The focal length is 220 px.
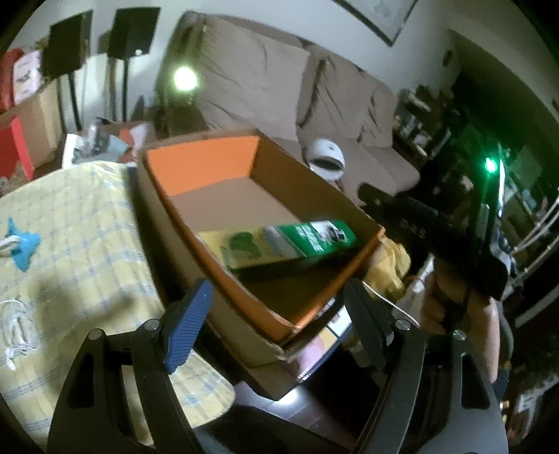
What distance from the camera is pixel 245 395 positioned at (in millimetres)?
647

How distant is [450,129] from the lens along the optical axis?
91.51 inches

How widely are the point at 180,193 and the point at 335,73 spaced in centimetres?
113.4

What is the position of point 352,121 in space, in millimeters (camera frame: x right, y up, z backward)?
(497, 692, -1256)

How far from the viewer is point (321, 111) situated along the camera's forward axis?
1094mm

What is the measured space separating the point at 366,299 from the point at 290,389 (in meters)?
0.269

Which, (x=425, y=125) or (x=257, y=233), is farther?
(x=425, y=125)

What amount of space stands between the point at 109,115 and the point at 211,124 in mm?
611

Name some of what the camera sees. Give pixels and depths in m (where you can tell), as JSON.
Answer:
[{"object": "small blue toy", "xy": [24, 244]}, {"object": "cardboard box", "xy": [196, 168], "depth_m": 0.351}, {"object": "yellow checked cloth", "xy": [70, 251]}]

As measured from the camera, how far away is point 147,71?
2.254 feet

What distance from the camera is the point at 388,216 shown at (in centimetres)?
15.9

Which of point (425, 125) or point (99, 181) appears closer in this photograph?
point (99, 181)

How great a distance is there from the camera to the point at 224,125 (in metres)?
0.750

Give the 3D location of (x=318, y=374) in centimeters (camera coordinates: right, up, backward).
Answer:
(18.9, -69.2, -81.0)

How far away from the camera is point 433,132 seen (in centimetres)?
206.1

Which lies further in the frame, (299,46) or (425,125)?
(425,125)

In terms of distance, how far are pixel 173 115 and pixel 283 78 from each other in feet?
1.929

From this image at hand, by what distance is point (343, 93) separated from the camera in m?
1.089
